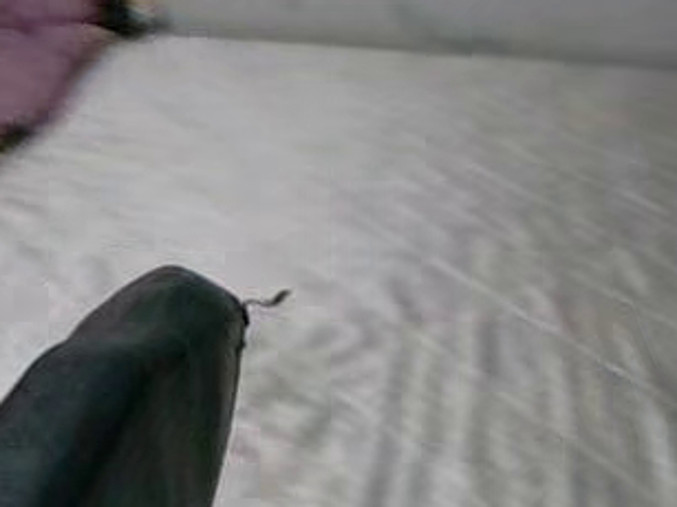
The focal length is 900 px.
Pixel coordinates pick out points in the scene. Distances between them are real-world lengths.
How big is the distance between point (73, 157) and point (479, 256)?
0.498 metres

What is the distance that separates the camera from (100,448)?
0.224 ft

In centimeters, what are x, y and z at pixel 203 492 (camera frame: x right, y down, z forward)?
(-1.3, 2.4, 9.4)

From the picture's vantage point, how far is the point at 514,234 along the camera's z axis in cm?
90.1

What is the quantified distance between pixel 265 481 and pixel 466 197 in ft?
1.503

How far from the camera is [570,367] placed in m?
0.707

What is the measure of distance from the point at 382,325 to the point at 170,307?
0.681 metres

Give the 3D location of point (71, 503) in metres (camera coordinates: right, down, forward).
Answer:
(-0.018, 0.017, 0.064)

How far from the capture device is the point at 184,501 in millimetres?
87

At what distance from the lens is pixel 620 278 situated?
2.695 feet

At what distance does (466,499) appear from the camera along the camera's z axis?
1.927 feet

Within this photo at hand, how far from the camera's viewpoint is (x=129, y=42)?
1436 mm

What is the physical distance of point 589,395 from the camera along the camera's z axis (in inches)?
26.60

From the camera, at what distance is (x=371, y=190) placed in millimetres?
990

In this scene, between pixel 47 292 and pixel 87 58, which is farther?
pixel 87 58

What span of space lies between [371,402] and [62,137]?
62.2 cm

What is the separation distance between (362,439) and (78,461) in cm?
59.1

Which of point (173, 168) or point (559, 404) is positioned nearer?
point (559, 404)

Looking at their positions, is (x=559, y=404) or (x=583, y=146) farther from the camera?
(x=583, y=146)

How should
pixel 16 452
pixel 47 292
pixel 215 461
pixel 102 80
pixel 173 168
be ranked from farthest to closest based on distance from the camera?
pixel 102 80 → pixel 173 168 → pixel 47 292 → pixel 215 461 → pixel 16 452

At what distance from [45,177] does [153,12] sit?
540 millimetres

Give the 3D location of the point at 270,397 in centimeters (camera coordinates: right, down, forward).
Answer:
(-5.0, 10.9, 68.9)

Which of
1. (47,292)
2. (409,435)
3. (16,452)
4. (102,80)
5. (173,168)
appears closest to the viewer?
(16,452)
